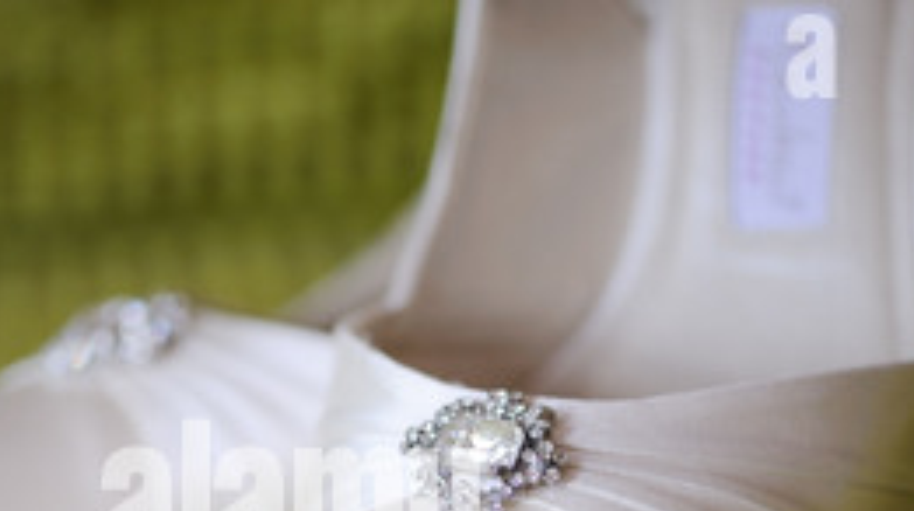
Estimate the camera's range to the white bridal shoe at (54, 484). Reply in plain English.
Its depth is about 423 mm.
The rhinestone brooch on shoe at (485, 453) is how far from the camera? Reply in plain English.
It's 376 mm away.
